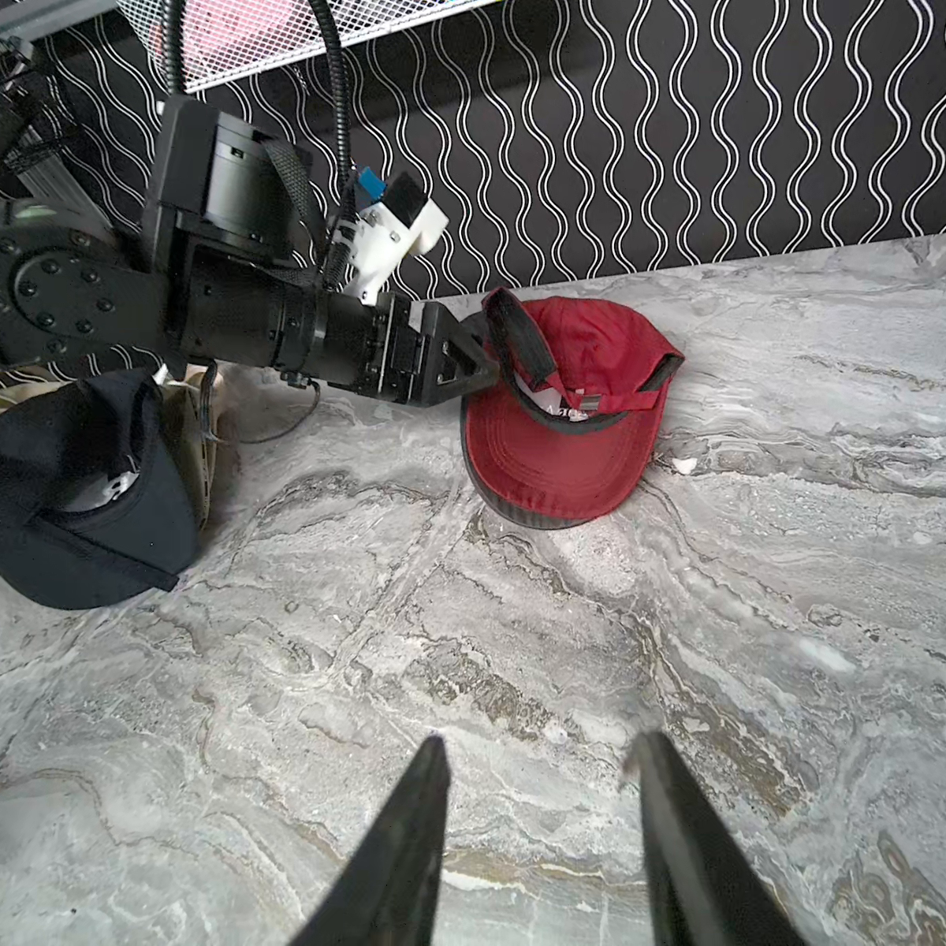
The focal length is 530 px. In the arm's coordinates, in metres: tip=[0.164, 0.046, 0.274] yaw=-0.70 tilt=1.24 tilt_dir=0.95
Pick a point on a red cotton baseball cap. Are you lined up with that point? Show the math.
Red cotton baseball cap: at (558, 431)
Spot straight below the gripper: (665, 931)
Error right in the picture: about -0.045 m
Error up in the picture: about 0.325 m
Picture right, in the arm's axes = (cos(yaw), sin(yaw)) = (cos(-0.70), sin(-0.70)) = (0.765, -0.644)
Picture up, in the arm's axes = (-sin(yaw), cos(yaw)) = (0.644, 0.765)
Move = error right * picture right + error up * picture up = -0.045 * (0.765, -0.644) + 0.325 * (0.644, 0.765) = (0.175, 0.278) m
Target = tip + move = (0.164, 0.046) + (0.175, 0.278) = (0.339, 0.324) m
Length of the move = sqrt(0.175^2 + 0.278^2) = 0.328 m
Lined up (within 0.02 m)? 0.328 >= 0.02, so no
